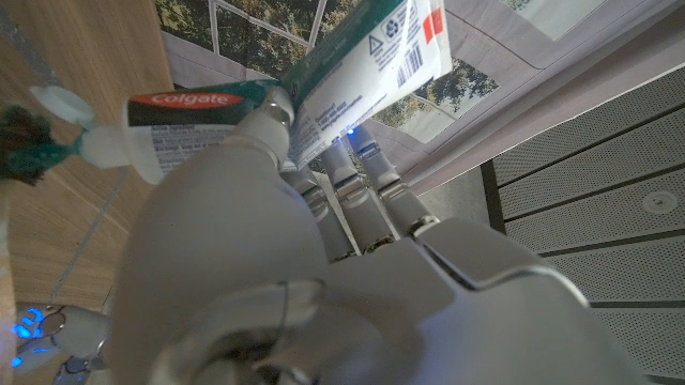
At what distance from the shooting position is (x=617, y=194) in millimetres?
898

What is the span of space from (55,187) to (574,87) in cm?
90.5

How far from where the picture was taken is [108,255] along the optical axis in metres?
0.56

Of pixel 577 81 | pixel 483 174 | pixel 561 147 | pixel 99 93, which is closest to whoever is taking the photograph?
pixel 99 93

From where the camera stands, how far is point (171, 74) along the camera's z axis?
2.030 ft

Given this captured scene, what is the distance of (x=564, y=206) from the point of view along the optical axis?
1042 mm

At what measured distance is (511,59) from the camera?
1.484 feet

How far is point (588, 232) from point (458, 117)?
2.774 ft

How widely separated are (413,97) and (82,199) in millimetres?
685

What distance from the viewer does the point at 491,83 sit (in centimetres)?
50.2

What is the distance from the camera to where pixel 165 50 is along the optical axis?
0.55 m

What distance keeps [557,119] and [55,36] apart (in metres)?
0.86

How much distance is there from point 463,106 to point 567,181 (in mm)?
873

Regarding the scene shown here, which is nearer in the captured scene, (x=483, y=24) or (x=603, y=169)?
(x=483, y=24)

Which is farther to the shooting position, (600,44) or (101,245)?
(101,245)

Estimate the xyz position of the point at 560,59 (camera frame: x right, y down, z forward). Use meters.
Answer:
(0.406, -0.232, 0.436)

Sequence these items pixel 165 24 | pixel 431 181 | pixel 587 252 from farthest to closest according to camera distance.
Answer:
1. pixel 587 252
2. pixel 431 181
3. pixel 165 24

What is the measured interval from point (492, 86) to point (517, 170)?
0.98 m

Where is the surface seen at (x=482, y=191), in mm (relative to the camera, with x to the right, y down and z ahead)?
(848, -32, 1399)

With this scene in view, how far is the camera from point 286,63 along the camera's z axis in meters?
0.54

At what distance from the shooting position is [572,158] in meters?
1.05

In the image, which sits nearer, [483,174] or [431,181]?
[431,181]

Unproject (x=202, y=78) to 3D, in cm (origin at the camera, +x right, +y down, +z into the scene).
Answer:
(-34.6, -28.3, 61.7)
